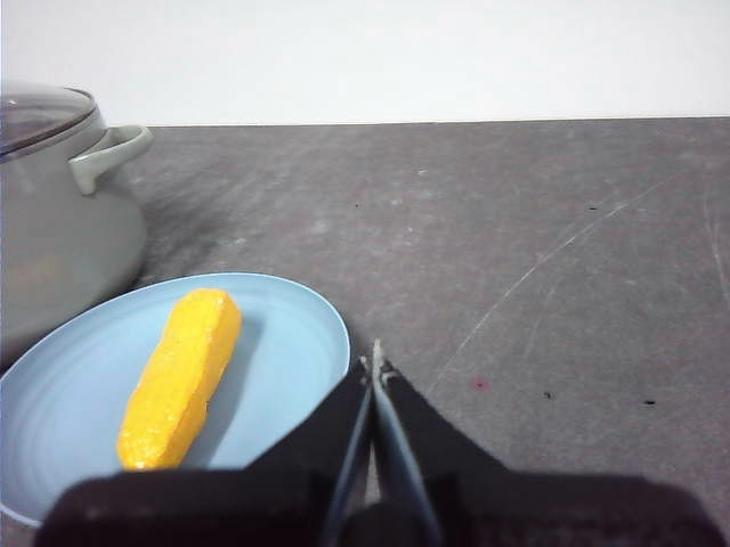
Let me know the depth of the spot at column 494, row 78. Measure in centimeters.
Approx. 70.7 cm
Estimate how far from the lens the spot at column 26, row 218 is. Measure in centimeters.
Approx. 30.4 cm
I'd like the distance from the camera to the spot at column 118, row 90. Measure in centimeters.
Approx. 82.6 cm
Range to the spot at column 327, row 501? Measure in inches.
Approx. 2.8 in
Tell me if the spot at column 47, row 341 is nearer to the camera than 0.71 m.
Yes
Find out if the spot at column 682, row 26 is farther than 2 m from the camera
No
